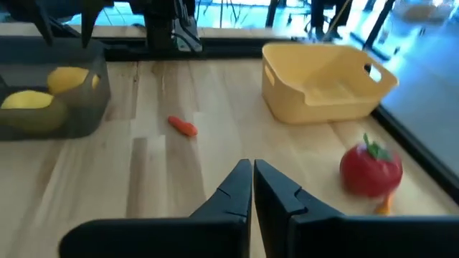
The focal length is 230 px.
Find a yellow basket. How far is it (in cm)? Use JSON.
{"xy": [320, 89], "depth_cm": 46.5}
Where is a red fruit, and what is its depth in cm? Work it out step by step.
Position in the image: (370, 165)
Edges: (356, 193), (384, 149)
Apparent size = sqrt((384 - 356)**2 + (193 - 149)**2) = 52 px
Actual size ~ 6.2 cm
Distance from the camera = focal length * actual size / apparent size = 230 * 6.2 / 52 = 27.4 cm
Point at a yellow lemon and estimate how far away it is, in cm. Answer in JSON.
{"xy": [66, 78], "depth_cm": 31.9}
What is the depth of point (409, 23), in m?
3.734
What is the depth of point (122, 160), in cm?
29.7
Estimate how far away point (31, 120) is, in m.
0.277
